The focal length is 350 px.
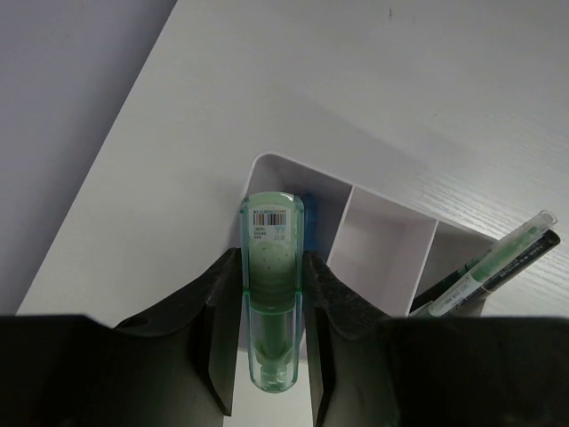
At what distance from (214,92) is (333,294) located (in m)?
0.257

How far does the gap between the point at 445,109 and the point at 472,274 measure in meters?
0.146

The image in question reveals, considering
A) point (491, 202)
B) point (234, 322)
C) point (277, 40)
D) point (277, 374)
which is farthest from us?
point (277, 40)

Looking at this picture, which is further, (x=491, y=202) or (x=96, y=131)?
(x=96, y=131)

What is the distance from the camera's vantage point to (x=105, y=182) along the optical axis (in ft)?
1.022

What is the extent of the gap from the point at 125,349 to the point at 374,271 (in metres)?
0.246

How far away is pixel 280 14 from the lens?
297 mm

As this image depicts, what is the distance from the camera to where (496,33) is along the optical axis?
273mm

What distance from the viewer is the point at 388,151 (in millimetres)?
280

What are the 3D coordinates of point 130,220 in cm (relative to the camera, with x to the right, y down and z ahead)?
(-13.9, 0.1, 30.6)

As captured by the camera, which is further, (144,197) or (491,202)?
(144,197)

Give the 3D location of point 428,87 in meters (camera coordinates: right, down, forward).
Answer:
(0.114, -0.105, 0.278)

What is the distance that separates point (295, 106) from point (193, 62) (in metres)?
0.101

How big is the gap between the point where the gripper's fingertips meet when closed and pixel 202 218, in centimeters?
16.3

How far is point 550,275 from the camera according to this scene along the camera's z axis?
0.854 feet

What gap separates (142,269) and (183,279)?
0.039m

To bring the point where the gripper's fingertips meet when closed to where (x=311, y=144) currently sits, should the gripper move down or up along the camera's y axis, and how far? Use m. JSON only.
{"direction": "up", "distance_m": 0.077}

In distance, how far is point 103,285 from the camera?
12.06 inches

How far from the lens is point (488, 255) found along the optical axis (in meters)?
0.184

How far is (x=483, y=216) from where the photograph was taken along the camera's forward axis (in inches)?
10.57

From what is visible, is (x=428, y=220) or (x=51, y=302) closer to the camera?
(x=428, y=220)

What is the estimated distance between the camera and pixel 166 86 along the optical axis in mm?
308

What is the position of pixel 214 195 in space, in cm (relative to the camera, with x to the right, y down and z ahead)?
(-6.2, -2.0, 29.7)

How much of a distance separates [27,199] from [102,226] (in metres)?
0.064

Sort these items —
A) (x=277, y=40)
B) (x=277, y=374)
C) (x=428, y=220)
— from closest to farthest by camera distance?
(x=277, y=374) → (x=428, y=220) → (x=277, y=40)

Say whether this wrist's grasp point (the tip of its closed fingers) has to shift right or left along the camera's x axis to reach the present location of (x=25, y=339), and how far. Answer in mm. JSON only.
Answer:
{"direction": "left", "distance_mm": 19}

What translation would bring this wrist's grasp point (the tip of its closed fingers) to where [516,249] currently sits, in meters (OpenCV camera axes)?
(0.118, -0.001, 0.020)
